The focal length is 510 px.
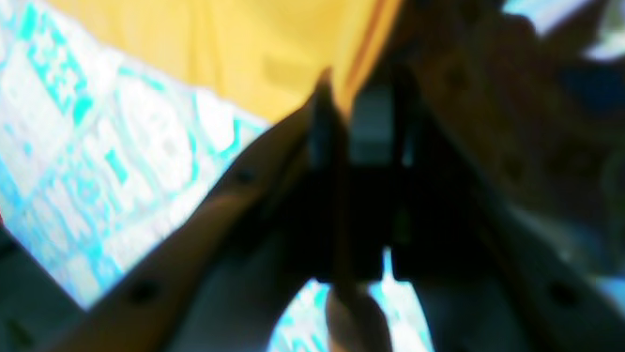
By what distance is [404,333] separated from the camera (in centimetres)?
23.9

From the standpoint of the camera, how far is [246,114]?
247 mm

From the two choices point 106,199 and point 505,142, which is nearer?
point 505,142

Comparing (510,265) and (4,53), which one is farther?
(4,53)

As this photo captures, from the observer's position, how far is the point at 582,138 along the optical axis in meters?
0.134

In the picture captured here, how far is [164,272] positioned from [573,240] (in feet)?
0.415

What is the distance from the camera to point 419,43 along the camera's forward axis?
153mm

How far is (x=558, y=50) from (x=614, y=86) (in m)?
0.017

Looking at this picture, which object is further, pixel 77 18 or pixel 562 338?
pixel 77 18

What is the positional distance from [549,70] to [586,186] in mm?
36

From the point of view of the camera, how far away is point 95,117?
38.7 centimetres

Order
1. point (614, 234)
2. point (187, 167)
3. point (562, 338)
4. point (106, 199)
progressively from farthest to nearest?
1. point (106, 199)
2. point (187, 167)
3. point (614, 234)
4. point (562, 338)

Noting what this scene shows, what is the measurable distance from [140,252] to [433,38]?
0.363 m

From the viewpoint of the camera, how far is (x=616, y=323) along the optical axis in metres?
0.059

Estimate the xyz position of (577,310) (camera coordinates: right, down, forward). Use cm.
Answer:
(3.2, 1.6, 6.1)

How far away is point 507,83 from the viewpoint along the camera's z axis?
141 millimetres

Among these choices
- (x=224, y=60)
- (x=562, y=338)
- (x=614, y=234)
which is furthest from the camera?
(x=224, y=60)

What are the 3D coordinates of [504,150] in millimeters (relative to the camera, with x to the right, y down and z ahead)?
(59, -8, 152)

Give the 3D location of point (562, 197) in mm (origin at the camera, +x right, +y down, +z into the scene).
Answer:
(75, 7, 146)

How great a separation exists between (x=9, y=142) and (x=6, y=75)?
0.368 feet

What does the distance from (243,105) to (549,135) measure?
145mm

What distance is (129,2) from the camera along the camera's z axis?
276 millimetres

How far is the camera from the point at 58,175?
50.9cm
